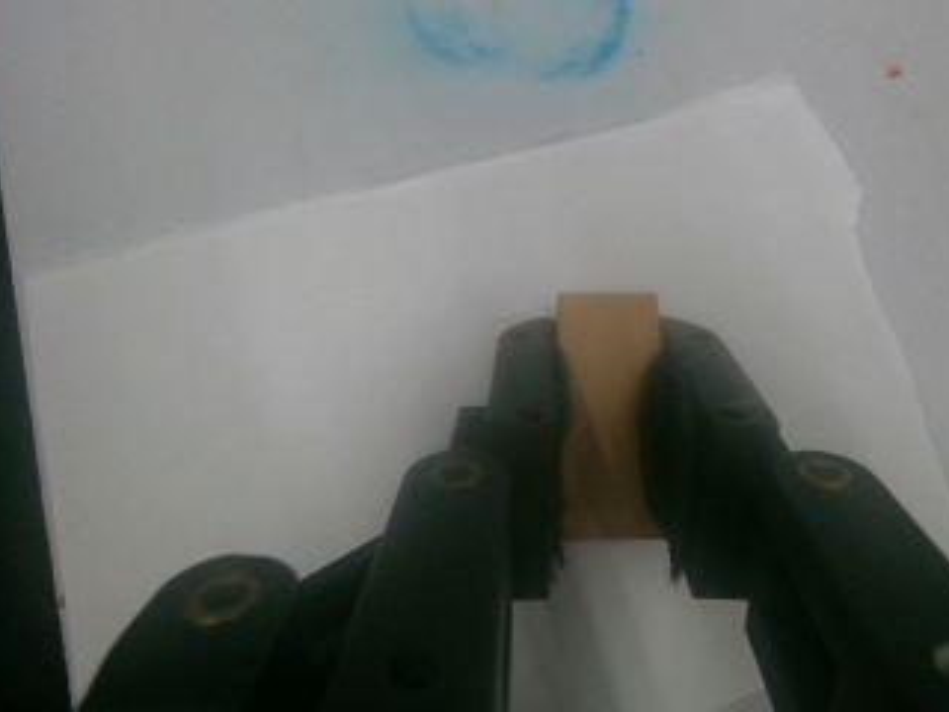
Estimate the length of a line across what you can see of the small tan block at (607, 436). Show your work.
Actual size: about 3.5 cm
Edges: (607, 295), (607, 538)
Apparent size = 538 - 295 = 243 px
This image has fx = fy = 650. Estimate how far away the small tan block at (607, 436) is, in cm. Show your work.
Distance = focal length * actual size / apparent size = 650 * 3.5 / 243 = 9.4 cm
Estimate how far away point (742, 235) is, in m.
0.128
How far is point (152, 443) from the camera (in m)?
0.106
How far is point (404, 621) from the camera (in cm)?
5.3
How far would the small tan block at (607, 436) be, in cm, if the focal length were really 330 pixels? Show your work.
Distance = focal length * actual size / apparent size = 330 * 3.5 / 243 = 4.8 cm
